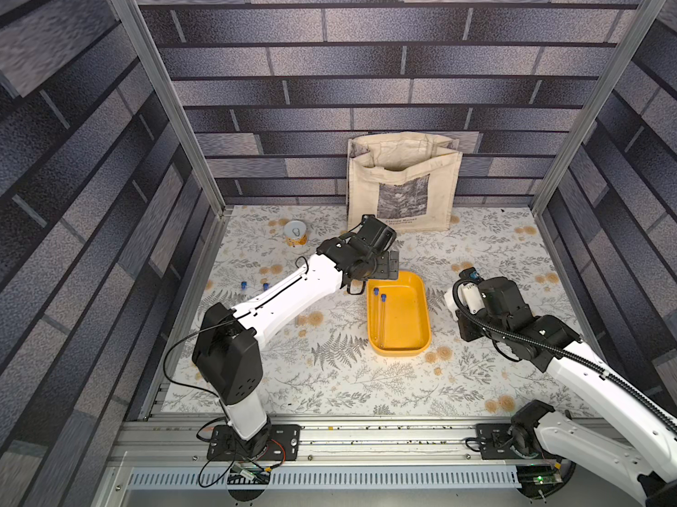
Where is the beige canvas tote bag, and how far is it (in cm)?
(402, 182), 95.0 cm
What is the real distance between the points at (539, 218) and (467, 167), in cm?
38.0
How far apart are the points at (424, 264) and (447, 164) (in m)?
0.32
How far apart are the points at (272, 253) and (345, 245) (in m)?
0.57
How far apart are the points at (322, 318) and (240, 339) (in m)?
0.53
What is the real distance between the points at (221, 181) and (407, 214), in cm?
67.1
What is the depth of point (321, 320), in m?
0.96
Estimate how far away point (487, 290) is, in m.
0.61
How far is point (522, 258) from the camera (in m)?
1.09
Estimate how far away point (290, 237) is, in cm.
108.0
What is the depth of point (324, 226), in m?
1.18
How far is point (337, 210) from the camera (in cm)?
123.1
